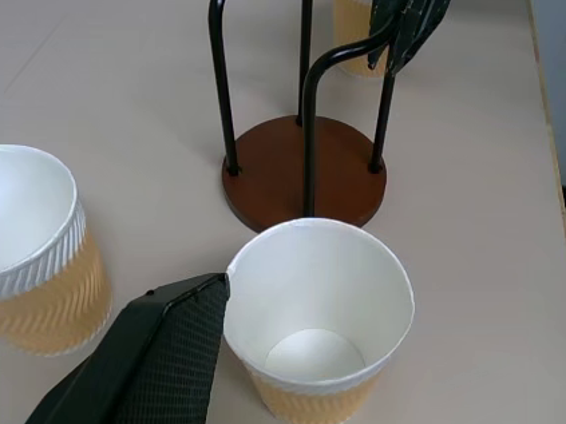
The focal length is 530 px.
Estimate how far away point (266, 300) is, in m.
0.237
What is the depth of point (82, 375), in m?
0.065
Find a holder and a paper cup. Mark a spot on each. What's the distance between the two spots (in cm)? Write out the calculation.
Holder: pixel (288, 178), depth ≈ 33.6 cm
Paper cup: pixel (8, 252), depth ≈ 24.7 cm
Difference across the image ≈ 13.1 cm
Depth difference = 33.6 - 24.7 = 8.9 cm
Total distance = √(difference across the image² + depth difference²) = √(13.1² + 8.9²) = 15.8 cm
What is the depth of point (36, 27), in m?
0.412
